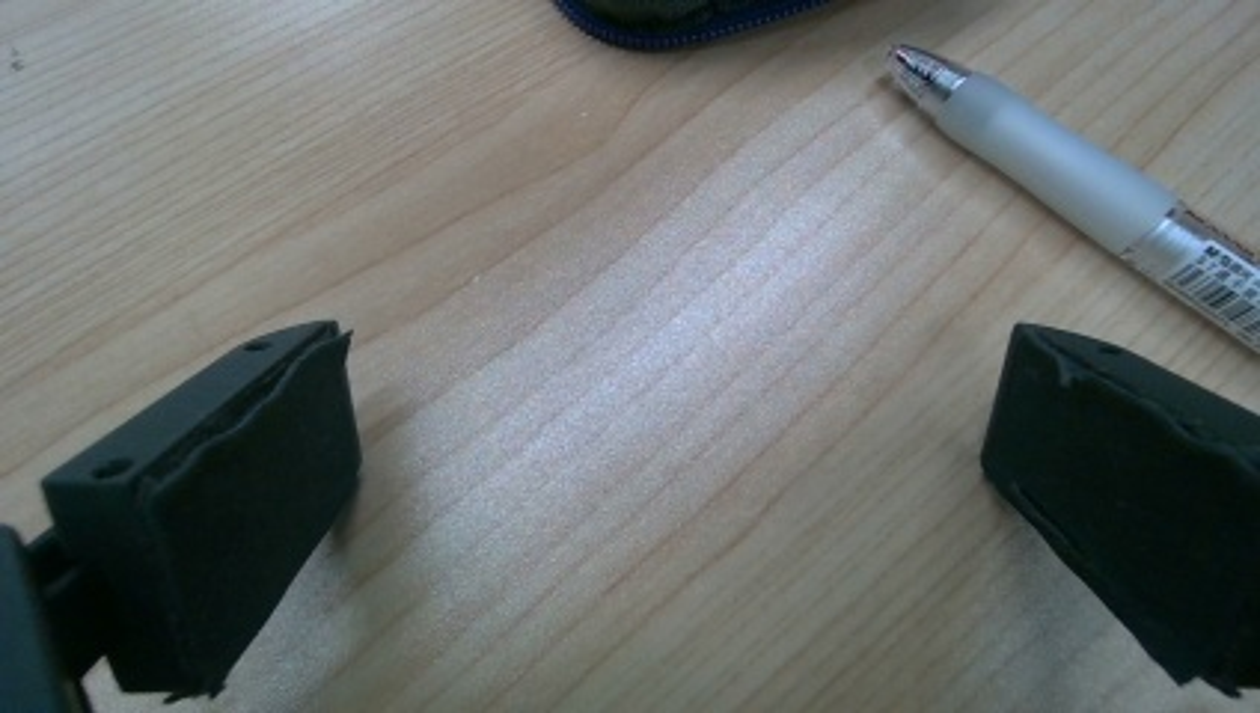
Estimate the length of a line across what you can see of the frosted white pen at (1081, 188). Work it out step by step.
True span ≈ 1.2 cm
Opposite edges: (1063, 215), (1107, 152)
Span in the image = √((1107 − 1063)² + (215 − 152)²) = 77 px
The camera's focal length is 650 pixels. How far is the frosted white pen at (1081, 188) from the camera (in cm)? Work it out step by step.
Depth = focal length × true span ÷ span in the image = 650 × 1.2 ÷ 77 = 10.1 cm
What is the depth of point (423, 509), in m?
0.095
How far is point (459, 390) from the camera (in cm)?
10.2
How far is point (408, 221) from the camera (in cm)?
11.4
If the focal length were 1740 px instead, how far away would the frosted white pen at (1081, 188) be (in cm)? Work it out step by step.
Depth = focal length × true span ÷ span in the image = 1740 × 1.2 ÷ 77 = 27.1 cm
